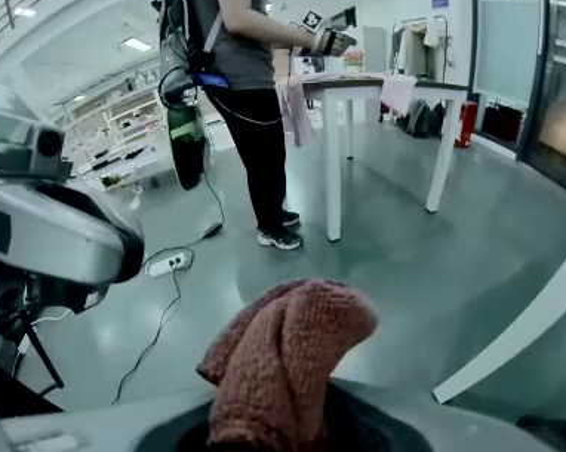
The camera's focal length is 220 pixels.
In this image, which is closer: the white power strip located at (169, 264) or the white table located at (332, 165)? the white table
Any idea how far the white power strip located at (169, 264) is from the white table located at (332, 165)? roughly 3.4 ft
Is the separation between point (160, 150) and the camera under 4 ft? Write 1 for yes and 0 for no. 0
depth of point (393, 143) roughly 8.0 ft
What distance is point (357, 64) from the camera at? roughly 4.7 ft
